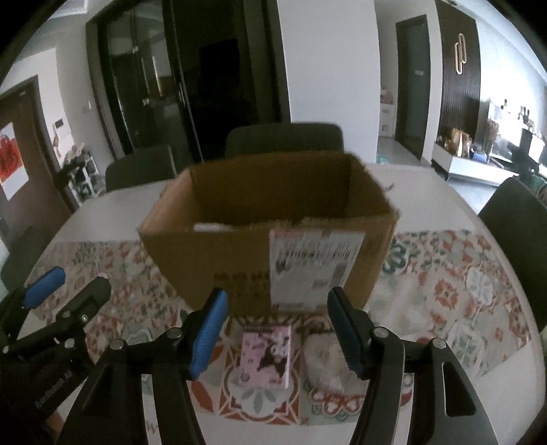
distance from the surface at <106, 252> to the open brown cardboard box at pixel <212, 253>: 42.3 cm
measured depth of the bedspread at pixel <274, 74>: Not visible
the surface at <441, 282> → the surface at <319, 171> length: 25.8 cm
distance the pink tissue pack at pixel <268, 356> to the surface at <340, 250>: 12.7 cm
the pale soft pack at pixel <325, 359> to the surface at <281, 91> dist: 134.3 cm
